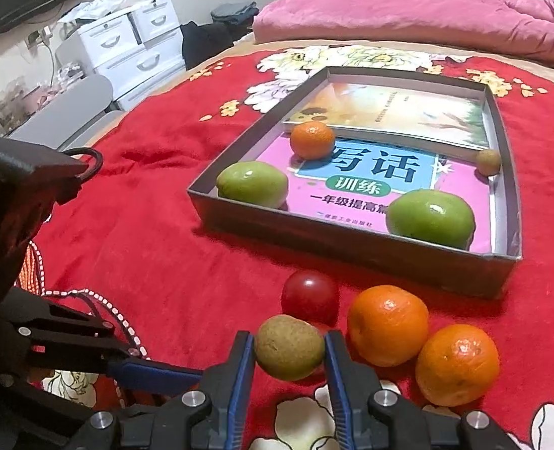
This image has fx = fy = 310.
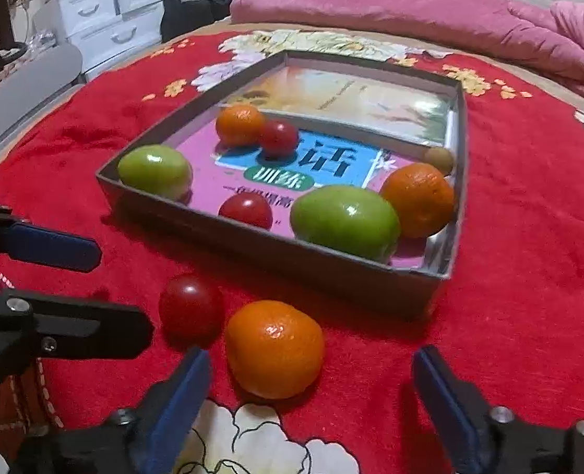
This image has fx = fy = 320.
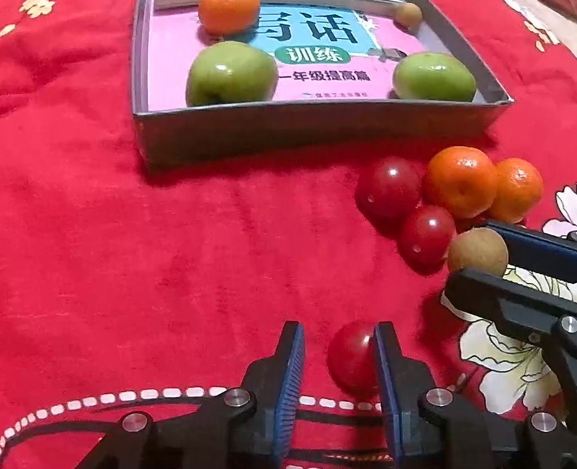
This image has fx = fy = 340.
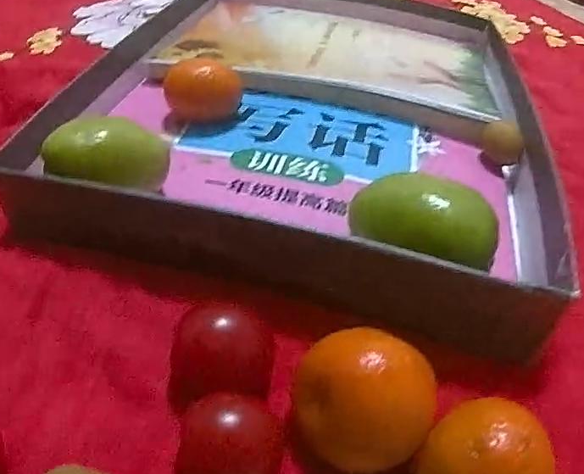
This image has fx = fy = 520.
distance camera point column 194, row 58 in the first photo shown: 1475 mm
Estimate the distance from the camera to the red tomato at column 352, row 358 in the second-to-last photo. 123 mm
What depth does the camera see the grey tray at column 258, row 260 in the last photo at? 179 mm
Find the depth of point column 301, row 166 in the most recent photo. 240 mm
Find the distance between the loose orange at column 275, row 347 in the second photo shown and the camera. 114 mm
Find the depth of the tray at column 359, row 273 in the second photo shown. 133 mm
